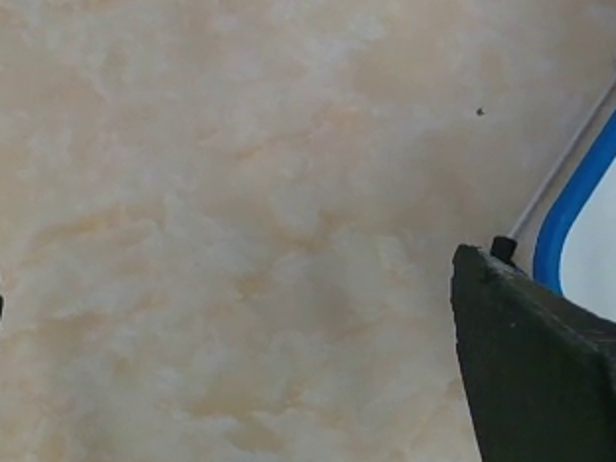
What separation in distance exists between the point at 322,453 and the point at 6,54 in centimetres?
28.7

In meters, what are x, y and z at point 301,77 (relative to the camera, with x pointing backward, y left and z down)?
(-0.428, 0.004, -0.085)

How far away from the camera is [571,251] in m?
0.219

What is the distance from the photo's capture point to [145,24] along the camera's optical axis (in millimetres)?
441

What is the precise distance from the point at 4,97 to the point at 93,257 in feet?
0.379

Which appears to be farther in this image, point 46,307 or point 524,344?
point 46,307

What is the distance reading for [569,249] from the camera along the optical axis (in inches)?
8.58

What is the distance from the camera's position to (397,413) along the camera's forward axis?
0.373 meters

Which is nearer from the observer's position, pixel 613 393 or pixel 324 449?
pixel 613 393

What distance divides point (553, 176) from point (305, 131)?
0.129 meters

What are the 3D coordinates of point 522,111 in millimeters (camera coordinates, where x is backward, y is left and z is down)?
(-418, -112, -64)

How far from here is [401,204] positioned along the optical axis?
0.404 metres

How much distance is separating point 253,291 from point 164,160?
88 millimetres

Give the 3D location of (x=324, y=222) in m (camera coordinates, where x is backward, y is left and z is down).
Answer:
(-0.402, -0.008, -0.005)

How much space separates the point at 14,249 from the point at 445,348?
226 mm

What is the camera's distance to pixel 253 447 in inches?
14.52

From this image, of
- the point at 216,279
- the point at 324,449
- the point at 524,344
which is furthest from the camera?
the point at 216,279

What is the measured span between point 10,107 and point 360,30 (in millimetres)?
206

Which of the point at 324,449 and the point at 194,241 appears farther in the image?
the point at 194,241

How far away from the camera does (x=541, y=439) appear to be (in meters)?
0.111

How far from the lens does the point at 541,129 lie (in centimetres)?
41.5

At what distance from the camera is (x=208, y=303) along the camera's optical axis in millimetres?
390

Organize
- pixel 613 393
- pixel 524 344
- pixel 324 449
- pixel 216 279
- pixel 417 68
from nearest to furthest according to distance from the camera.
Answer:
1. pixel 613 393
2. pixel 524 344
3. pixel 324 449
4. pixel 216 279
5. pixel 417 68
